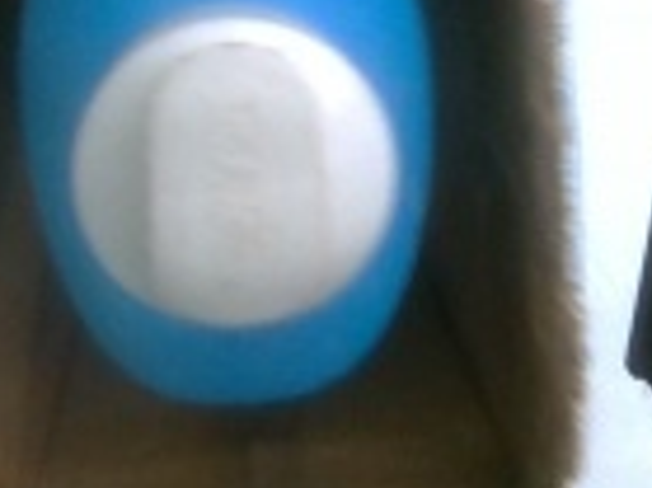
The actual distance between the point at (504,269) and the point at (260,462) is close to 5.9 centimeters.
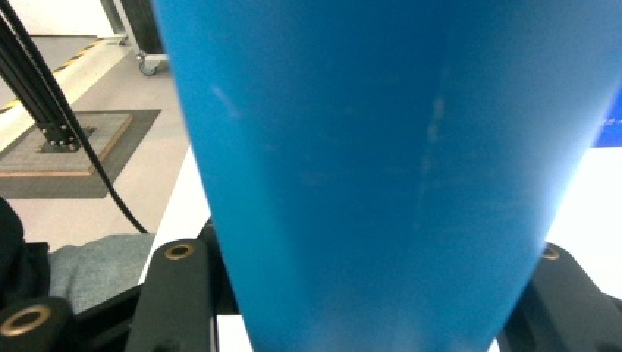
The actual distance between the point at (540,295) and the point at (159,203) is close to 121.1 centimeters.
